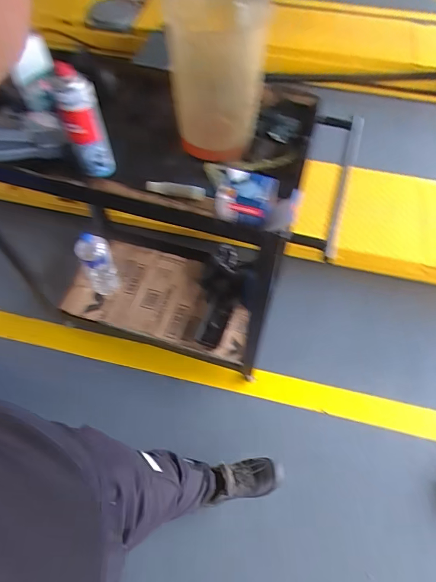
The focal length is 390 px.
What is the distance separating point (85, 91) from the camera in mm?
702

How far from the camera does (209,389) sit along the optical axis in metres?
1.43

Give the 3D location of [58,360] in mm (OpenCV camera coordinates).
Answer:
(-641, 279, 1549)

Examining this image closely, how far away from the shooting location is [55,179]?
801 millimetres

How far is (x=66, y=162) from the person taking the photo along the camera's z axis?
825mm

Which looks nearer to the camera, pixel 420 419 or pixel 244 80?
pixel 244 80

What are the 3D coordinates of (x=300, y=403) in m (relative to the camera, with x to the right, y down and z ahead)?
(0.296, 0.405, 1.383)

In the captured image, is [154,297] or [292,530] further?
[154,297]

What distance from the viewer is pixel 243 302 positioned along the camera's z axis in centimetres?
145.8

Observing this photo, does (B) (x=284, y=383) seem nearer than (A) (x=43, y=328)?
Yes

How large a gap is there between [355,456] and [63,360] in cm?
114.3

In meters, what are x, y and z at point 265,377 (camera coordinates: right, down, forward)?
(0.177, 0.319, 1.429)

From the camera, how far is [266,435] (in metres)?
1.37

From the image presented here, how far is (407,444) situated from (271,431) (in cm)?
45.4

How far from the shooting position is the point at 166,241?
1.67 m

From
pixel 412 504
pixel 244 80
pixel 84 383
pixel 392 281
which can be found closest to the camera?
pixel 244 80

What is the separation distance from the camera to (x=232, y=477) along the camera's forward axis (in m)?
1.12

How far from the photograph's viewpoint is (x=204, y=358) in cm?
141.2

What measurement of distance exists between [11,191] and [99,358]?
977mm

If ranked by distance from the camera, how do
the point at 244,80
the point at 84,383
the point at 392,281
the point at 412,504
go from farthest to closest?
the point at 392,281 → the point at 84,383 → the point at 412,504 → the point at 244,80

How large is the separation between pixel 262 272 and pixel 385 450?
733 mm

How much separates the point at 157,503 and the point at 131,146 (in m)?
0.80

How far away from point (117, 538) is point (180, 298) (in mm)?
1020
